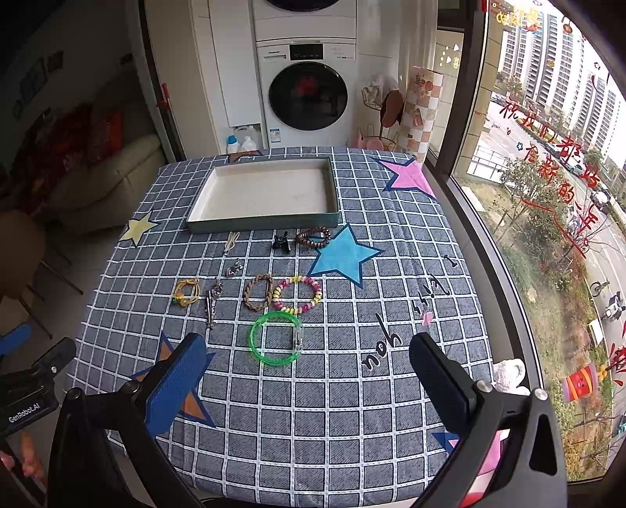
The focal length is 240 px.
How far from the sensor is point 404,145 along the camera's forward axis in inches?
42.63

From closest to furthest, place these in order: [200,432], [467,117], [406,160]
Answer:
[200,432], [406,160], [467,117]

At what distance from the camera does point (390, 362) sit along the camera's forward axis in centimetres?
29.6

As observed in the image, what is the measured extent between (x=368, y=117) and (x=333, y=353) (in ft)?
5.186

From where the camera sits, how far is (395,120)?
3.674 ft

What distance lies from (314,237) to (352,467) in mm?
372

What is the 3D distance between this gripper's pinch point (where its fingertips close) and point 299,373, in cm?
19.3

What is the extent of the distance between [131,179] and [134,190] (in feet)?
0.243

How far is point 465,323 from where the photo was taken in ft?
1.036

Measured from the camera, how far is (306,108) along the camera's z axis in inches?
51.21

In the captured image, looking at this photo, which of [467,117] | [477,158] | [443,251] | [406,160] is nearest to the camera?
[443,251]

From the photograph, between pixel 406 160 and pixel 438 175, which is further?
pixel 438 175

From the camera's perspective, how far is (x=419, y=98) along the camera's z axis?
0.835m

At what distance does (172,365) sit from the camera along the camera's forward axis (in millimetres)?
78

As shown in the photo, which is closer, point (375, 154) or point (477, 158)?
point (375, 154)

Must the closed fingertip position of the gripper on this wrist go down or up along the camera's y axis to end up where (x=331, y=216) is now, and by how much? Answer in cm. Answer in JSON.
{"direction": "up", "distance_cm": 12.5}

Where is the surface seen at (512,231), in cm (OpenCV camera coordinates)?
(104.0, -17.9, 87.3)

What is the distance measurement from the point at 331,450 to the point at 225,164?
62.3 cm

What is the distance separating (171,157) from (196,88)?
52.3cm

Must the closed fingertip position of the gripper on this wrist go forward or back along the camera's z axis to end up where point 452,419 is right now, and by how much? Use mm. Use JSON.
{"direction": "back", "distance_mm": 67}

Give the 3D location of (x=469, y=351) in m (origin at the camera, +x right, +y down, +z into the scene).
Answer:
(0.248, 0.128, 0.289)

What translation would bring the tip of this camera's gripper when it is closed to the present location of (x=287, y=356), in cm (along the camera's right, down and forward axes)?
(-2.6, 8.5, 17.9)

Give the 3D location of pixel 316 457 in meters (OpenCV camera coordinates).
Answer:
(0.012, 0.235, 0.229)

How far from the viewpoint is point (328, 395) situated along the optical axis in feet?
0.904

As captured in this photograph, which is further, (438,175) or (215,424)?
(438,175)

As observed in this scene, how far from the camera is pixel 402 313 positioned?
0.335 meters

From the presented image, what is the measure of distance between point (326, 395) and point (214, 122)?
1.460m
